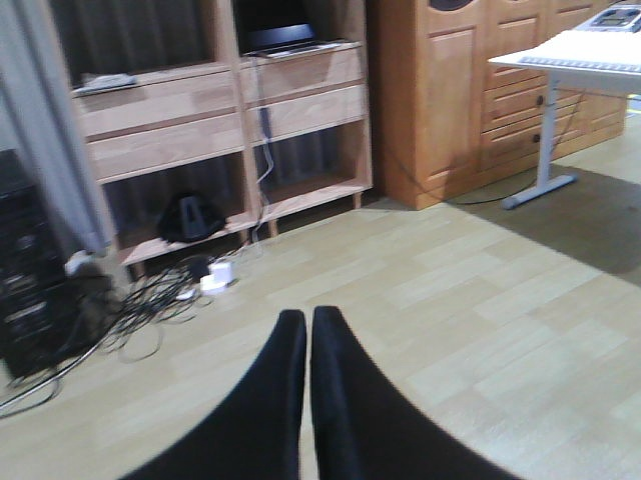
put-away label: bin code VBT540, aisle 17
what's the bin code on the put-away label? it's VBT540
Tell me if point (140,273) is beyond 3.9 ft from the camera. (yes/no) Yes.
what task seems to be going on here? no clear task yet, the gripper is just pointed at a mostly empty floor.
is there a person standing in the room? no, nobody's in view
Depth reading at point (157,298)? 6.1 ft.
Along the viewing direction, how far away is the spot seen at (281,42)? 6.7 ft.
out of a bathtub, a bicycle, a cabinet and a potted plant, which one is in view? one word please cabinet
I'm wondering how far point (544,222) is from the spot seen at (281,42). 4.3 ft.
